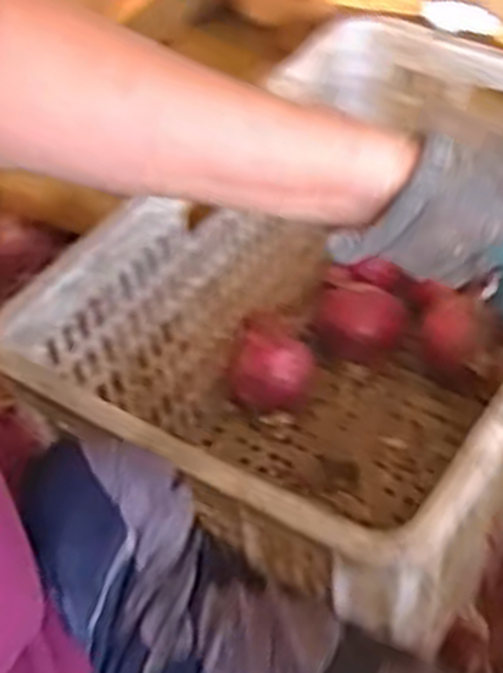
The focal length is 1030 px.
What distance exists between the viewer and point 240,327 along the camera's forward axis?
1.018m

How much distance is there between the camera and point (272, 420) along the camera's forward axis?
100.5 cm

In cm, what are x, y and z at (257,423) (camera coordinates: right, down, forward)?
(0.7, 8.8, 103.3)

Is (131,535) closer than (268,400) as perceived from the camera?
Yes

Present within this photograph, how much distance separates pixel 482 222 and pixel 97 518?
239 millimetres

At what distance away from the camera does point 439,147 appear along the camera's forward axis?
509 mm

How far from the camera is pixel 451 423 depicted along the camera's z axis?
102.6 centimetres

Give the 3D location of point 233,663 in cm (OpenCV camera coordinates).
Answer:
(-0.7, 13.1, 40.5)

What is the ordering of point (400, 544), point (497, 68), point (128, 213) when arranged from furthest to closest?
point (497, 68) → point (128, 213) → point (400, 544)

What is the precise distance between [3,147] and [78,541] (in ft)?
0.621

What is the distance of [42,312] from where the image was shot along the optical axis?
0.771 meters

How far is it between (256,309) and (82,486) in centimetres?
58.8

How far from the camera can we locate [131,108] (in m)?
0.493

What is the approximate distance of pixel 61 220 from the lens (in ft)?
3.899

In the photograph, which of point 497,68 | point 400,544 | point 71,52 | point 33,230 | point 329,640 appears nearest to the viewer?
point 329,640

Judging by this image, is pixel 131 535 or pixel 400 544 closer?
pixel 131 535

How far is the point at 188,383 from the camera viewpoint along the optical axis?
987mm

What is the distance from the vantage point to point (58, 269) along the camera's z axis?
775 millimetres

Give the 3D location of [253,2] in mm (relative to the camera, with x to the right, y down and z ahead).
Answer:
(3, -332, 1056)

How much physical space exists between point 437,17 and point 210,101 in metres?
0.621

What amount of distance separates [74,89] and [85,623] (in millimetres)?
239

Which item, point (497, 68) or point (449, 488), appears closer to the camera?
point (449, 488)
